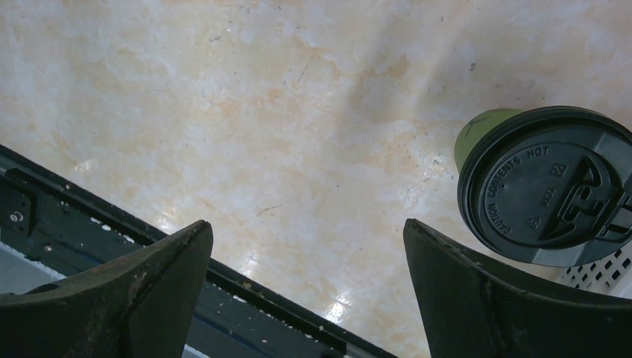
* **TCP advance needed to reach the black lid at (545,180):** 1.0 in
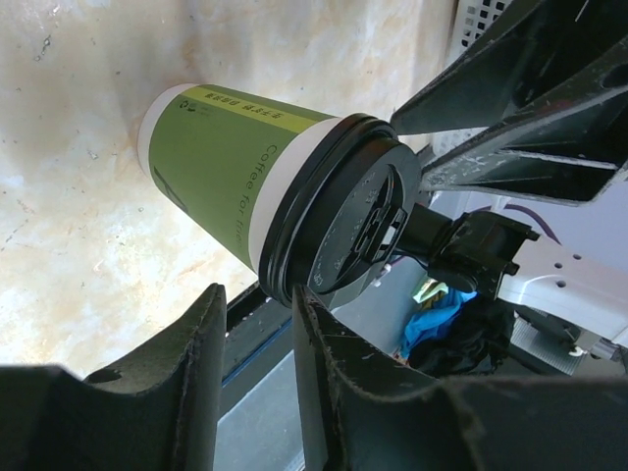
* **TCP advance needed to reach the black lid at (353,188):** 1.1 in
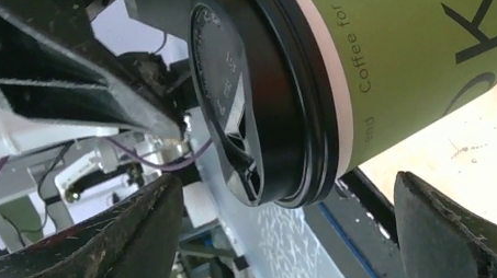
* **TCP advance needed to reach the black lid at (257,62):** 0.7 in
